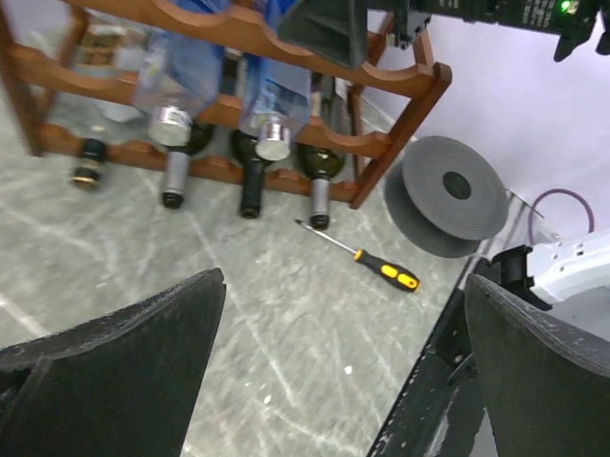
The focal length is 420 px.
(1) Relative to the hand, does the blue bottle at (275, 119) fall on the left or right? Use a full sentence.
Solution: To reach the blue bottle at (275, 119), the hand has to go left.
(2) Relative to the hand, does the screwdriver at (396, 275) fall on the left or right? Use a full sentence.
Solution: To reach the screwdriver at (396, 275), the hand has to go right.
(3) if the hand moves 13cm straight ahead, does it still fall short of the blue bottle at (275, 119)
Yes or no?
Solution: Yes
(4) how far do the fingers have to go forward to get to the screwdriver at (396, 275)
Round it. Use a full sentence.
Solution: Along where the gripper points, the separation between its tips and the screwdriver at (396, 275) is 25cm.
